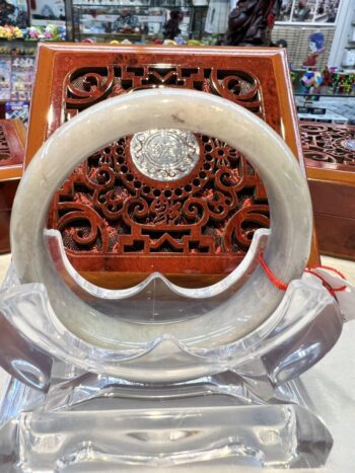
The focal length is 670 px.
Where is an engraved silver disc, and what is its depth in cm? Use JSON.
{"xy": [164, 153], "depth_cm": 23.1}
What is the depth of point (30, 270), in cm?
17.3
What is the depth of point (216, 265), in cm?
22.5
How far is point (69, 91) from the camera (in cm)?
23.0
